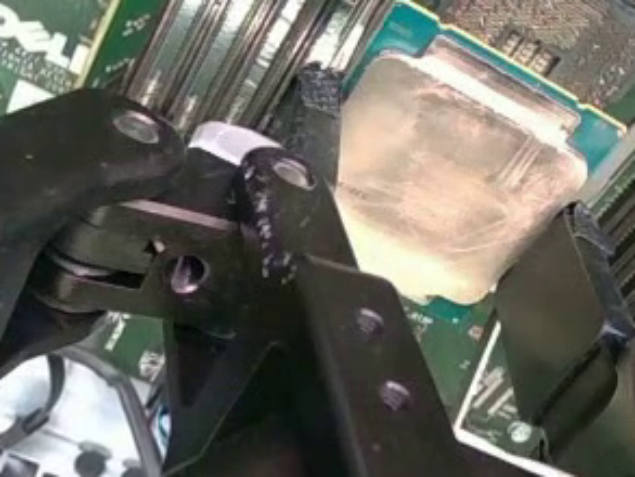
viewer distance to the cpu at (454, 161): 14.2cm.
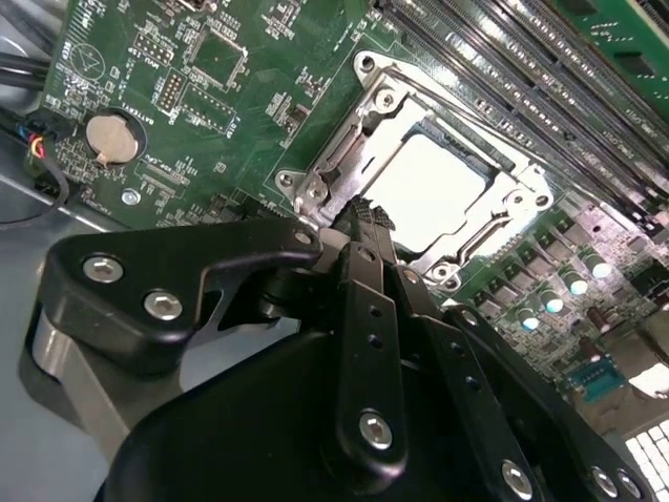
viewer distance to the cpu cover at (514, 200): 17.2cm.
